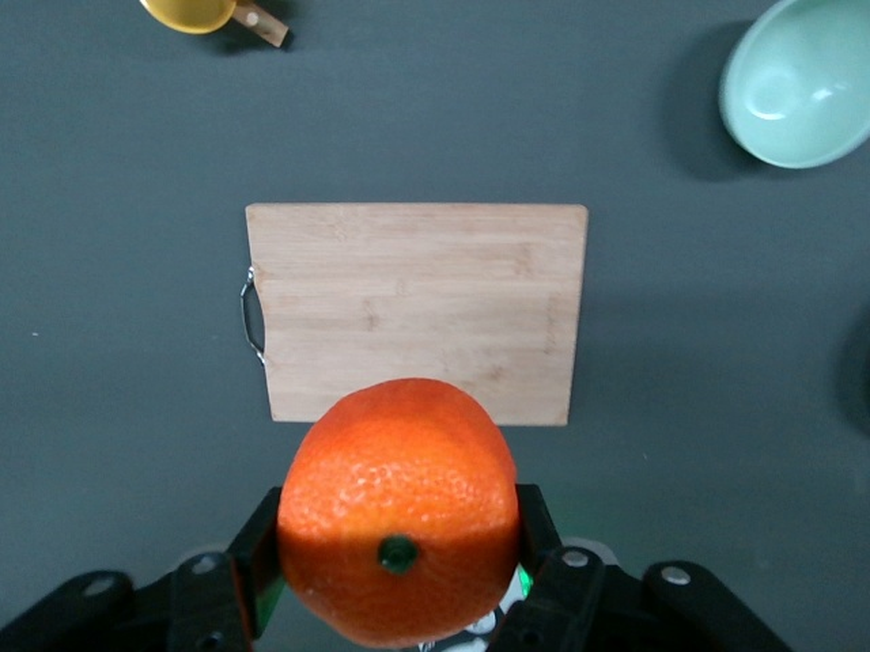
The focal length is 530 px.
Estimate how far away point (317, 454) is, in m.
0.130
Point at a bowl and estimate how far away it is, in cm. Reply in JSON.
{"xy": [795, 78], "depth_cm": 46.4}
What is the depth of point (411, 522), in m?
0.120
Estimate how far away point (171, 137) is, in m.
0.500
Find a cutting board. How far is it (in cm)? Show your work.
Location: (454, 292)
Edges: (262, 311), (578, 315)
Size in the image = sqrt((578 - 262)^2 + (315 - 311)^2) = 316 px
Actual size ≈ 32.5 cm
Distance = focal length * actual size / size in the image = 530 * 32.5 / 316 = 54.5 cm
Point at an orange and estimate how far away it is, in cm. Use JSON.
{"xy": [400, 512], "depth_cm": 12.0}
